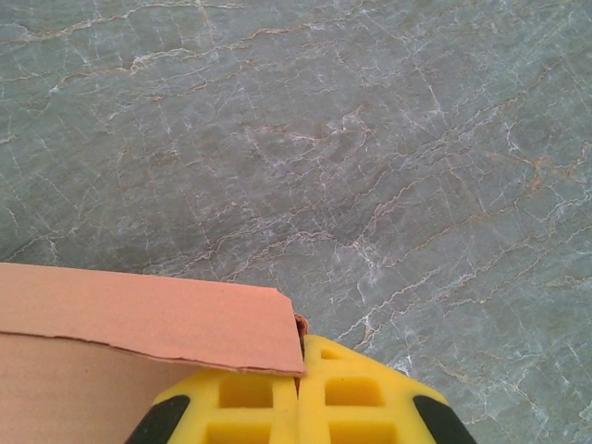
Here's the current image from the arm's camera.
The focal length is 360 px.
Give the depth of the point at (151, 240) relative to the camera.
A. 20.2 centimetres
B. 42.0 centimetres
A.
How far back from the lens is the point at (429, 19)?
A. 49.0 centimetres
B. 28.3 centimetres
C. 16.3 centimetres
B.
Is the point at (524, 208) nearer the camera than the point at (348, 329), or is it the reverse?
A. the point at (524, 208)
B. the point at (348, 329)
B.
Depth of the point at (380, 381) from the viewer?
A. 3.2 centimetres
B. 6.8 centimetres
B.
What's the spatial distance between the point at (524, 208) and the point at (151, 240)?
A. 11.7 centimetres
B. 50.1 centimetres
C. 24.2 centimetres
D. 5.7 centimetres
C.
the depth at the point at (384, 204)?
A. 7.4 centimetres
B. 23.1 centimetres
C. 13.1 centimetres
B.
